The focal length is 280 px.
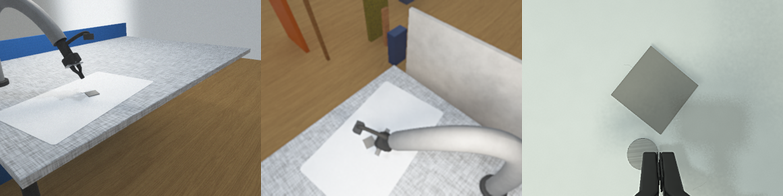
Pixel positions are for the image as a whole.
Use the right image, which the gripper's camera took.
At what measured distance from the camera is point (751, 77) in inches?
8.68

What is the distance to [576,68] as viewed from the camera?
7.70 inches

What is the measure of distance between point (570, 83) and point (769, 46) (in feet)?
0.52

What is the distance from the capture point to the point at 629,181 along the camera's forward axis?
0.20 metres

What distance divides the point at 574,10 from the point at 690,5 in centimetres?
8.7

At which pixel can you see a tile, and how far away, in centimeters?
[655,90], 20.1 centimeters

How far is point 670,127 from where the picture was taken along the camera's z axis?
20.7 centimetres

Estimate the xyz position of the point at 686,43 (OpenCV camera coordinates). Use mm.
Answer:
(26, -42, 211)

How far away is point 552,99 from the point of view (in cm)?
19.2

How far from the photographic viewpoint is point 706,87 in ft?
0.70

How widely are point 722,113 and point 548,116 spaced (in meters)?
0.13

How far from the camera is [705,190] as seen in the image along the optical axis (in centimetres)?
21.1

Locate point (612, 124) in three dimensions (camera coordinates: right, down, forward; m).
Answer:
(-0.029, 0.019, 0.199)

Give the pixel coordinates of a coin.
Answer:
(638,151)

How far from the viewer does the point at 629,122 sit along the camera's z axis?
202 millimetres
